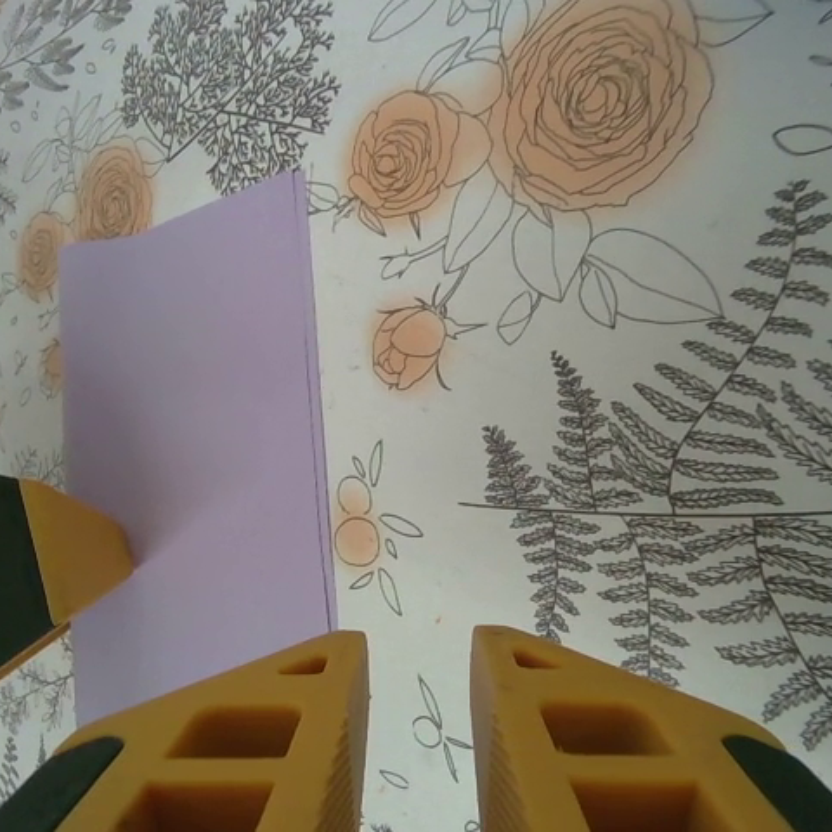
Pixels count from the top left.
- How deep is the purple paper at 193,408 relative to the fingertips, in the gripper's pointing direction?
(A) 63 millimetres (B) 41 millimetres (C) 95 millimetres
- (C) 95 millimetres
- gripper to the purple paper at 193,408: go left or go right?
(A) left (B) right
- (A) left
